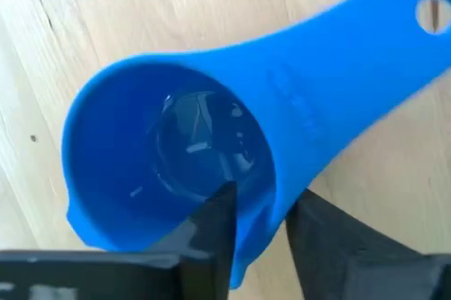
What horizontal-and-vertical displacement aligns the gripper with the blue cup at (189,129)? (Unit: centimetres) Left: 2.9 centimeters, up: 1.6 centimeters.
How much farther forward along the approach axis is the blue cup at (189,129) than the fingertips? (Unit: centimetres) 2.6 centimeters.
